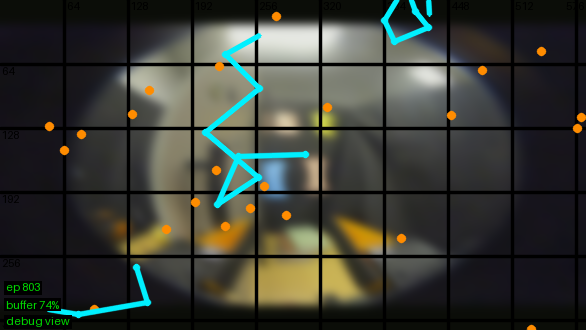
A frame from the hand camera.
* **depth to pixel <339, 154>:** 101.8 cm
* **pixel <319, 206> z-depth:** 99.3 cm
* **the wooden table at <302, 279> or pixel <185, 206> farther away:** the wooden table at <302, 279>
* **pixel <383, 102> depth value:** 74.5 cm
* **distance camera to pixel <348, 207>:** 97.1 cm
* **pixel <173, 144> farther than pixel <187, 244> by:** 4.5 cm
